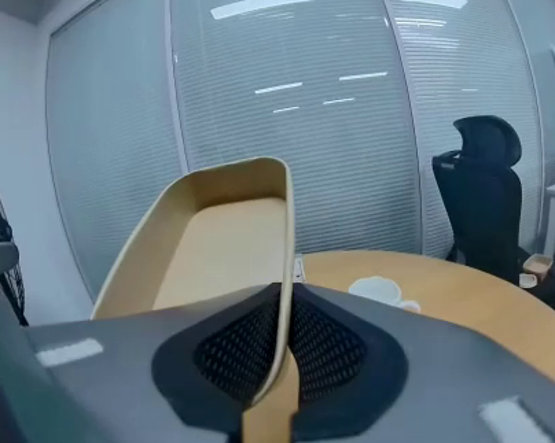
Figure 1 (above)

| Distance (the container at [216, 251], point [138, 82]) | 43.8 inches |
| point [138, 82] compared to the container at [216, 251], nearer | The container at [216, 251] |
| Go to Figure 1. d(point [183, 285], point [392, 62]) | 41.4 inches |
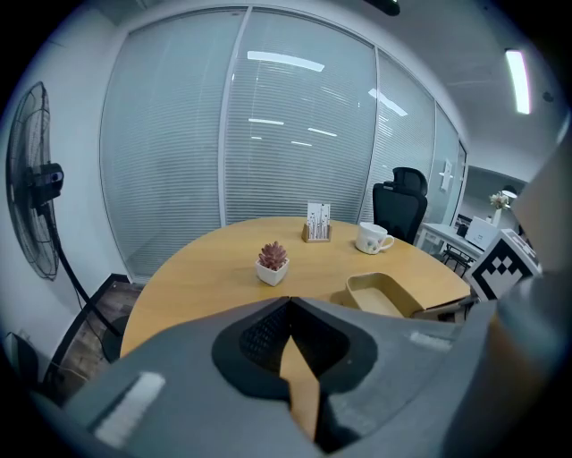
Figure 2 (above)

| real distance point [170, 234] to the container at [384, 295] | 46.1 inches |
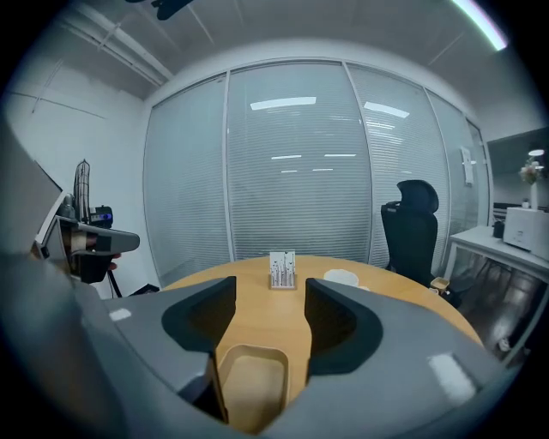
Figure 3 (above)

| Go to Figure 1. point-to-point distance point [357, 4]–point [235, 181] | 42.4 inches |
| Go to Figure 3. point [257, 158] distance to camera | 33.3 inches |
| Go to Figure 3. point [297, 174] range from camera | 32.6 inches |
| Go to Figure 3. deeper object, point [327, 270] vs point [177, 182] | Point [177, 182] |
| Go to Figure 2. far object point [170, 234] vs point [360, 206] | Point [360, 206] |
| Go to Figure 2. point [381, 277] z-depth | 8.9 inches |
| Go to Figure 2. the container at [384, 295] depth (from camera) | 8.5 inches |
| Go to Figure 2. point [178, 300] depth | 7.1 inches |
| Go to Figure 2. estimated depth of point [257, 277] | 10.5 inches |
